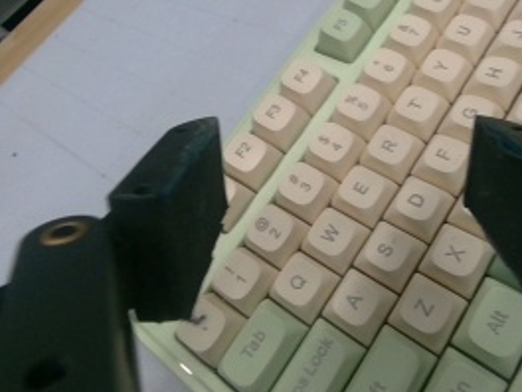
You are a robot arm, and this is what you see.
Suppose a robot must pull the keyboard at <362, 315>, not push it, so it lines up with the image centre. Which side of the keyboard at <362, 315> should the gripper hold, left or right?
Answer:
Left.
If the photo were flipped vertically, which side would the keyboard at <362, 315> be on, right or left?
Answer:
Right.
